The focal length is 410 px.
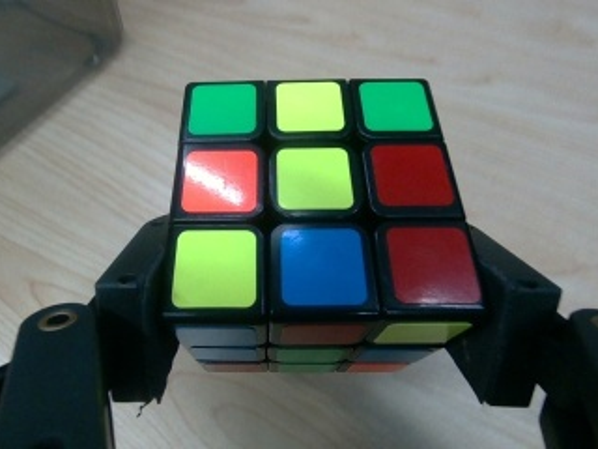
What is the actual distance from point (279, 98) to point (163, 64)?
0.18 metres

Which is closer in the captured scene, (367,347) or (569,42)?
(367,347)

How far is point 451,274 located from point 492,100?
196 millimetres

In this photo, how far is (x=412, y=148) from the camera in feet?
0.28

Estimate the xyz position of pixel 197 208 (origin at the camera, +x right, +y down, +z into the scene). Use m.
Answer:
(-0.020, -0.003, 0.077)

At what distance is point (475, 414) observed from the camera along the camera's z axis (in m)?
0.15

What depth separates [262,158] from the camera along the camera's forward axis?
84 millimetres

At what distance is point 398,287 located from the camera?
72mm

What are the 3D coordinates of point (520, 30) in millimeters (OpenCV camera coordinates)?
(139, -122, 267)

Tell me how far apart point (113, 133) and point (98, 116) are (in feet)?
0.06

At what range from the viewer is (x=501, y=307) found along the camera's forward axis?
72 millimetres

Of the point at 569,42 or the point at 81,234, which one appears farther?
the point at 569,42

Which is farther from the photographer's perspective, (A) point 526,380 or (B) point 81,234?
(B) point 81,234

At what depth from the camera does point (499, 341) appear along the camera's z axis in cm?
7.3

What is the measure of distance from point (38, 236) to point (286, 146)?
0.497 ft

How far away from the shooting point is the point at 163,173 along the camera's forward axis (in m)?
0.20

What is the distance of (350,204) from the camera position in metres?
0.08
